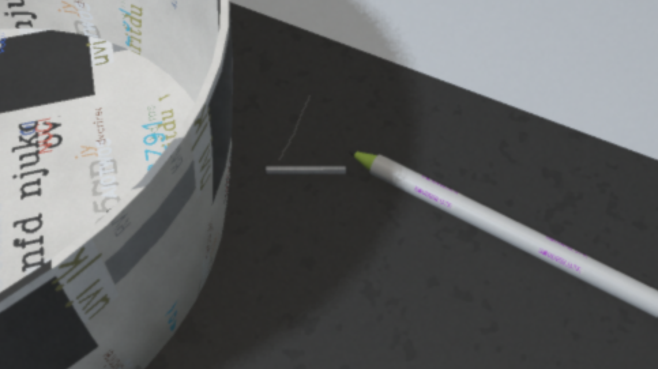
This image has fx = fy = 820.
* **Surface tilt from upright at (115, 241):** 2 degrees
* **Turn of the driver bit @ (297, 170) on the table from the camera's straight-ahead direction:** 89 degrees
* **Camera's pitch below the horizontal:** 54 degrees
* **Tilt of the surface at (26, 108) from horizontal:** 0 degrees
